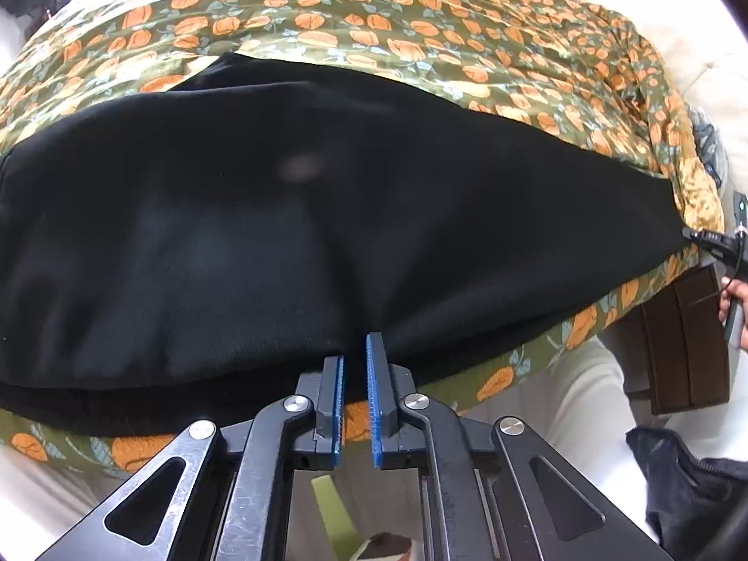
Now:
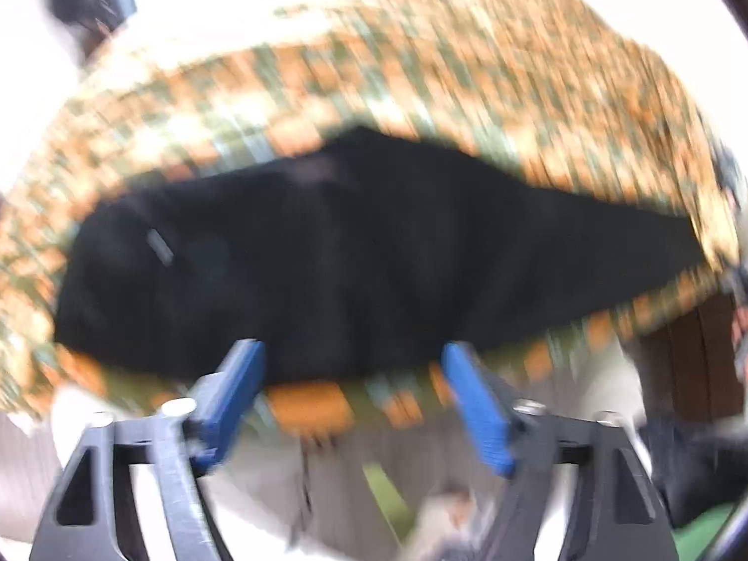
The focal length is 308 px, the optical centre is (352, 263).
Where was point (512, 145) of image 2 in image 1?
[458, 92]
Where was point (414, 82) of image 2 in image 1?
[333, 25]
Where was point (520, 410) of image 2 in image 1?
on the gripper
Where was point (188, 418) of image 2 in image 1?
on the gripper
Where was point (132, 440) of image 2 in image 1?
on the gripper
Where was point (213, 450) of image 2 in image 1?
on the gripper
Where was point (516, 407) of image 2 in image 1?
on the gripper
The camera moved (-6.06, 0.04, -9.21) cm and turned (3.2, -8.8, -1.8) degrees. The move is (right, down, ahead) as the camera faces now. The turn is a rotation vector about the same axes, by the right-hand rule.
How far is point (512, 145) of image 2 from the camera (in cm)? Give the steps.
Same point in image 1: (458, 92)
Lens distortion: too large to triangulate
Estimated depth ≈ 35.1 cm
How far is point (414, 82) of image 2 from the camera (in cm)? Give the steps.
Same point in image 1: (333, 25)
Lens distortion: too large to triangulate
Estimated depth ≈ 39.4 cm
